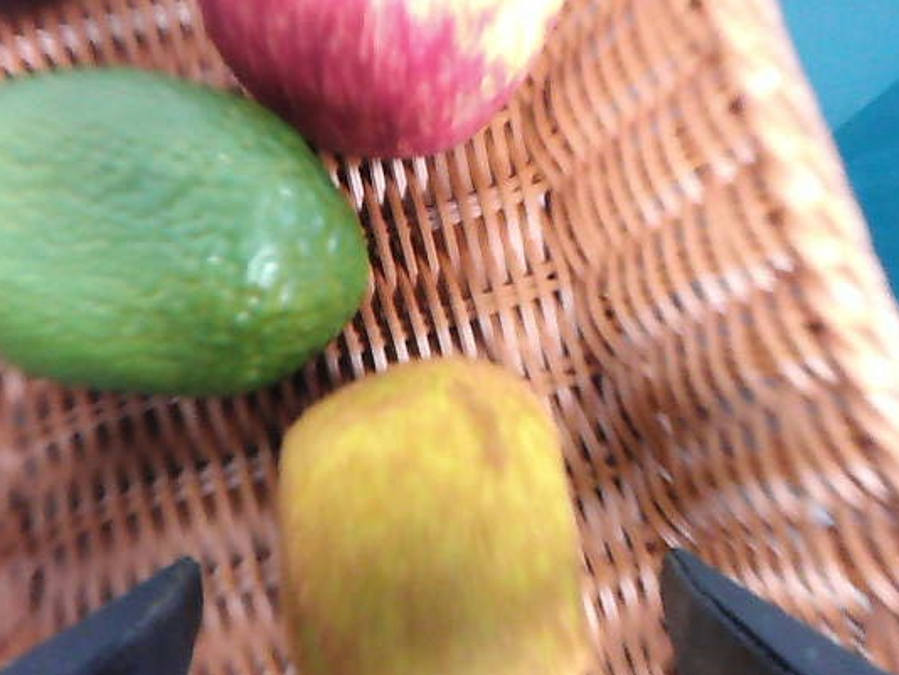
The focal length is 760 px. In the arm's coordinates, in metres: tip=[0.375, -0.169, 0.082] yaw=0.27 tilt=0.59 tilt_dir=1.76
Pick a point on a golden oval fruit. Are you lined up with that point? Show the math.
Golden oval fruit: at (431, 568)
Where the gripper would land: (441, 575)
Gap right in the picture ≈ -0.002 m
Gap up in the picture ≈ 0.001 m
Picture right, in the arm's axes = (cos(yaw), sin(yaw)) = (cos(0.27), sin(0.27)) = (0.964, 0.267)
Picture up, in the arm's axes = (-sin(yaw), cos(yaw)) = (-0.267, 0.964)
Move = gap right · picture right + gap up · picture up = -0.002 · (0.964, 0.267) + 0.001 · (-0.267, 0.964) = (-0.002, 0.000) m
New position = tip + move = (0.375, -0.169) + (-0.002, 0.000) = (0.373, -0.169) m
Distance to move = √((-0.002)² + 0.000²) = 0.002 m
Lined up (within 0.02 m)? 0.002 < 0.02, so yes
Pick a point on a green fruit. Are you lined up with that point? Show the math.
Green fruit: at (128, 231)
Where the gripper would land: (441, 575)
Gap right in the picture ≈ -0.050 m
Gap up in the picture ≈ 0.054 m
Picture right, in the arm's axes = (cos(yaw), sin(yaw)) = (cos(0.27), sin(0.27)) = (0.964, 0.267)
Picture up, in the arm's axes = (-sin(yaw), cos(yaw)) = (-0.267, 0.964)
Move = gap right · picture right + gap up · picture up = -0.050 · (0.964, 0.267) + 0.054 · (-0.267, 0.964) = (-0.063, 0.039) m
New position = tip + move = (0.375, -0.169) + (-0.063, 0.039) = (0.312, -0.130) m
Distance to move = √((-0.063)² + 0.039²) = 0.074 m
Lined up (within 0.02 m)? 0.074 ≥ 0.02, so no
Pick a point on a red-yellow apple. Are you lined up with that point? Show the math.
Red-yellow apple: at (374, 56)
Where the gripper would land: (441, 575)
Gap right in the picture ≈ -0.012 m
Gap up in the picture ≈ 0.084 m
Picture right, in the arm's axes = (cos(yaw), sin(yaw)) = (cos(0.27), sin(0.27)) = (0.964, 0.267)
Picture up, in the arm's axes = (-sin(yaw), cos(yaw)) = (-0.267, 0.964)
Move = gap right · picture right + gap up · picture up = -0.012 · (0.964, 0.267) + 0.084 · (-0.267, 0.964) = (-0.034, 0.078) m
New position = tip + move = (0.375, -0.169) + (-0.034, 0.078) = (0.341, -0.091) m
Distance to move = √((-0.034)² + 0.078²) = 0.085 m
Lined up (within 0.02 m)? 0.085 ≥ 0.02, so no
